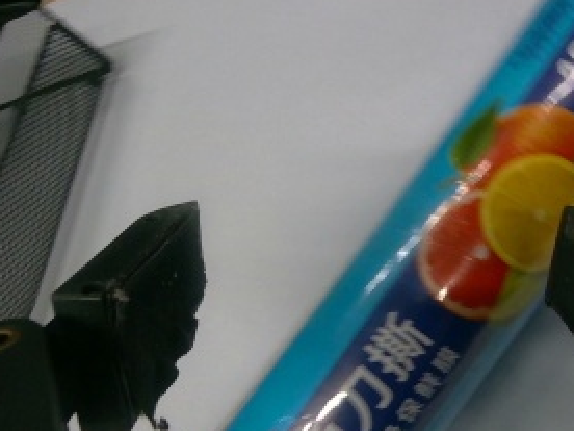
From this vantage point, how far off is the roll at x=514, y=200? I need it in inches.
The camera is 4.8 inches from the roll at x=514, y=200.
